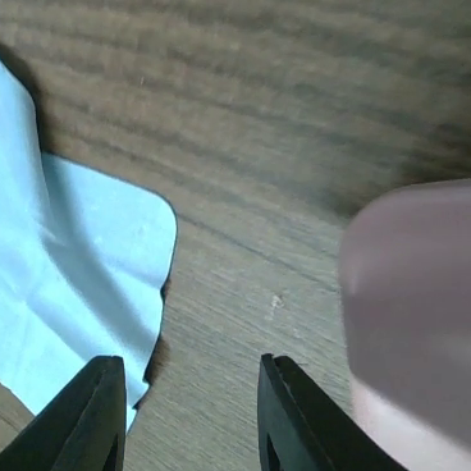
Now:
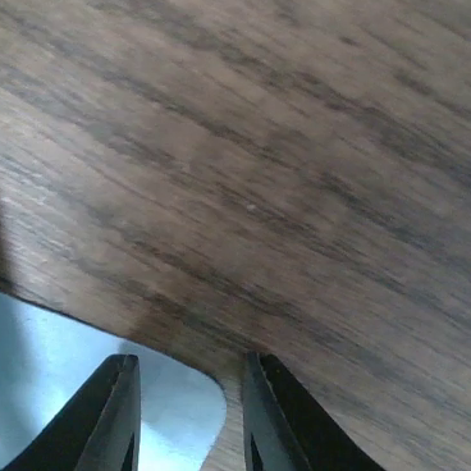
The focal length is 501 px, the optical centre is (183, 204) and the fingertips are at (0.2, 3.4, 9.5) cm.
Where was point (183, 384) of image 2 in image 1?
[140, 199]
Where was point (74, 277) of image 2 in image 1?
[80, 144]
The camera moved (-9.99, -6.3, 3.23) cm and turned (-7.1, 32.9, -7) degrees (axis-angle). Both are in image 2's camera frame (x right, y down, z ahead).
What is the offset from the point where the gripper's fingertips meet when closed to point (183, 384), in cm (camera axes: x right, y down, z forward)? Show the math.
Match in image 1: (140, 199)
Lens distortion: small
With the camera's turn undone = (140, 199) rotated by (7.1, -32.9, 7) degrees = (-202, 97)
Disparity in x = -202 - 183 = -385 px
Pixels from centre = -202 - 183 = -385 px
Depth = (focal length * move right - pixels from centre * move ahead) / disparity = (501 * (-9.99) - (-385) * 3.23) / (-385) = (-5004.99 - (-1243.55)) / (-385) = -3761.44 / (-385) = 9.8 cm
Right of the camera = (x - centre x) * depth / focal length = (183 - 183) * 9.8 / 501 = 0.0 cm
Down from the camera = (y - centre y) * depth / focal length = (384 - 204) * 9.8 / 501 = 3.5 cm
From the fingertips = (right, down, depth) - fingertips = (0.0, 3.5, 9.8) - (0.2, 3.4, 9.5) = (-0.2, 0.1, 0.3) cm
Would the fingertips close on that exact spot? yes
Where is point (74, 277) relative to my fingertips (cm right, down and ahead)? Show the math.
Match in image 1: (80, 144)
Lens distortion: small
With the camera's turn undone = (80, 144) rotated by (7.1, -32.9, 7) degrees = (-301, 3)
Disparity in x = -301 - 74 = -375 px
Pixels from centre = -301 - 183 = -484 px
Depth = (focal length * move right - pixels from centre * move ahead) / disparity = (501 * (-9.99) - (-484) * 3.23) / (-375) = (-5004.99 - (-1563.32)) / (-375) = -3441.67 / (-375) = 9.2 cm
Right of the camera = (x - centre x) * depth / focal length = (74 - 183) * 9.2 / 501 = -2.0 cm
Down from the camera = (y - centre y) * depth / focal length = (277 - 204) * 9.2 / 501 = 1.3 cm
From the fingertips = (right, down, depth) - fingertips = (-2.0, 1.3, 9.2) - (0.2, 3.4, 9.5) = (-2.2, -2.1, -0.3) cm
Would the fingertips close on that exact spot? no
